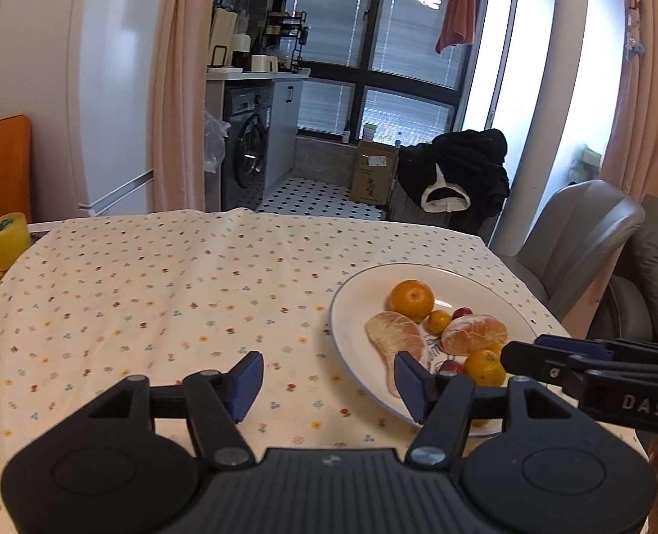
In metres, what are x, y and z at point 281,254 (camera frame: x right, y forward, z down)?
(-0.057, 0.401, -0.015)

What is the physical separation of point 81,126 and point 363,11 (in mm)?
2410

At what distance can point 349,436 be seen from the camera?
0.216 meters

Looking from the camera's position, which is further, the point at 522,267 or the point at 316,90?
the point at 316,90

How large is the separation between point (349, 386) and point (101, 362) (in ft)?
0.683

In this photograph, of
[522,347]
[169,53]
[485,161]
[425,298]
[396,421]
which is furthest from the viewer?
[485,161]

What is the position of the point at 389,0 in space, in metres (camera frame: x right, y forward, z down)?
(0.468, 1.992, -2.111)

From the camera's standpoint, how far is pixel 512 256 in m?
1.195

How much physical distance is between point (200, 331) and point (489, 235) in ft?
4.198

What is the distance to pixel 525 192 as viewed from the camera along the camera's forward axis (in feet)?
3.653

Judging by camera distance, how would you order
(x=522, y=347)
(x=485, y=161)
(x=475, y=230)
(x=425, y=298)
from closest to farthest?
(x=522, y=347), (x=425, y=298), (x=485, y=161), (x=475, y=230)

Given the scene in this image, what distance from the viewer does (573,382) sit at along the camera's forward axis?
12.0 centimetres

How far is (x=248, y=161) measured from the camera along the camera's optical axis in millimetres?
1782

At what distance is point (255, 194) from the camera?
203.0cm

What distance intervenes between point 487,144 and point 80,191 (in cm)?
136.0

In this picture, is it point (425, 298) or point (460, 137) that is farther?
point (460, 137)

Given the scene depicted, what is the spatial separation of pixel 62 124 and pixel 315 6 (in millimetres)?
2421

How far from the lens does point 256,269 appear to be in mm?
369

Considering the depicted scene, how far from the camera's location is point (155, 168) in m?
1.021

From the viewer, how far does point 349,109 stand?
255.7 centimetres

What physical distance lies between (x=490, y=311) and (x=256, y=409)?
249 millimetres

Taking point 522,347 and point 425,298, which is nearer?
point 522,347

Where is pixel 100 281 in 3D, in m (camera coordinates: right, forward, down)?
(-0.250, 0.305, 0.014)
